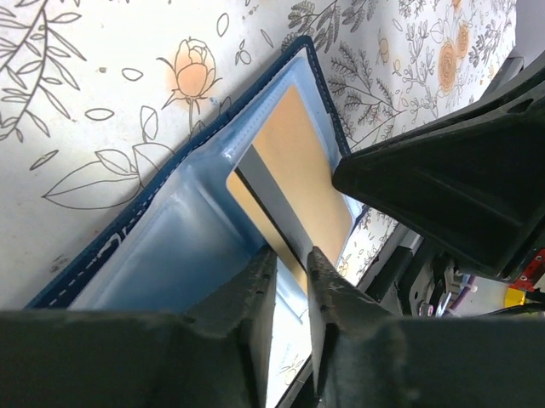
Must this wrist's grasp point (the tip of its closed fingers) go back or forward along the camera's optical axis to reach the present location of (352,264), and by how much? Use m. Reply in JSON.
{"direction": "forward", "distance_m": 0.067}

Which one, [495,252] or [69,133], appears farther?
[495,252]

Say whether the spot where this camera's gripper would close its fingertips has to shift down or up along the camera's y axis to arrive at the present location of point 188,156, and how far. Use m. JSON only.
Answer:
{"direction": "up", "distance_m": 0.036}

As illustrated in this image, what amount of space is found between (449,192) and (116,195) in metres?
0.12

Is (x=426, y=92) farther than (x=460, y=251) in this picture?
Yes

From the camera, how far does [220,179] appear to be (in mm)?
124

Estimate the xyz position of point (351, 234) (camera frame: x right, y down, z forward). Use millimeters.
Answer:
(46, 17, 209)

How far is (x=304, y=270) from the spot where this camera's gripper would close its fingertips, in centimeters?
2.1

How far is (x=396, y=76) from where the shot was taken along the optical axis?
0.738ft

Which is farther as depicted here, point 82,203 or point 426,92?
point 426,92

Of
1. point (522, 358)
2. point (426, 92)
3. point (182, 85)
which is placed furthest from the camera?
point (426, 92)

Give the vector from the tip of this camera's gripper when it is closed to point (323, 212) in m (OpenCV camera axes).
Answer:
(0.017, -0.016, 0.024)

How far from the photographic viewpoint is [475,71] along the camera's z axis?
33.6 centimetres

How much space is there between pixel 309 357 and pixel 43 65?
6.99 inches

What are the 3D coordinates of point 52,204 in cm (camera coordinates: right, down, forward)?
(-5.7, 0.0, 9.9)

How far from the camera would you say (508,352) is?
3.1 cm

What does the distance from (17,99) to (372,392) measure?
0.10 meters

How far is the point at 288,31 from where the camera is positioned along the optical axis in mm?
152

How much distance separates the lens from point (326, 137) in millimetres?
170

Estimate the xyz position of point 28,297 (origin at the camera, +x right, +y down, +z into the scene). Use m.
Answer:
(-0.063, 0.024, 0.098)

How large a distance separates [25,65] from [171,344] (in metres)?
0.09

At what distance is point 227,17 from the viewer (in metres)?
0.13

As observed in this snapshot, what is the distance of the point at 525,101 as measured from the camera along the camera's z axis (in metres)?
0.12

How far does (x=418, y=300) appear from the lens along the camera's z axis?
0.28m

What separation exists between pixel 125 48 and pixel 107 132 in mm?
24

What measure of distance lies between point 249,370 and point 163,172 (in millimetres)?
75

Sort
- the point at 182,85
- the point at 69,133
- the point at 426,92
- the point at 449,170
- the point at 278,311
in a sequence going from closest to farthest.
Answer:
the point at 69,133 < the point at 182,85 < the point at 449,170 < the point at 278,311 < the point at 426,92
